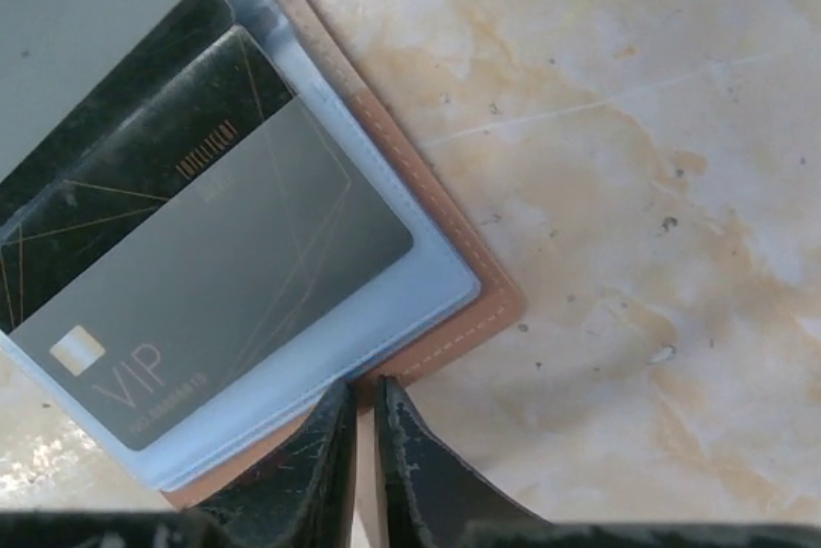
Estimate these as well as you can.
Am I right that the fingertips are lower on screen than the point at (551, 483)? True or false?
False.
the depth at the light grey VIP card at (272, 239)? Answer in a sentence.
The photo places the light grey VIP card at (272, 239) at a depth of 131 mm.
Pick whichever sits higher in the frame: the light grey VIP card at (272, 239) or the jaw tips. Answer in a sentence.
The light grey VIP card at (272, 239) is higher in the frame.
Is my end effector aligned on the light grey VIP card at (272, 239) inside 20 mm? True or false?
false
